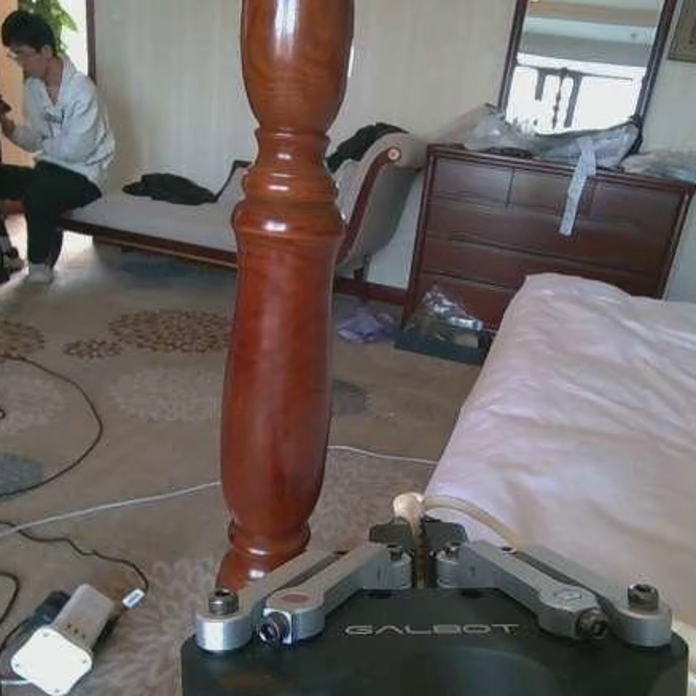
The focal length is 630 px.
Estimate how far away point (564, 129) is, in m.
3.081
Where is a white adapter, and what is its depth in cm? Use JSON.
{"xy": [54, 656], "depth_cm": 97.8}
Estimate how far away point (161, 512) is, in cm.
148.3
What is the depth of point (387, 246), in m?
3.521
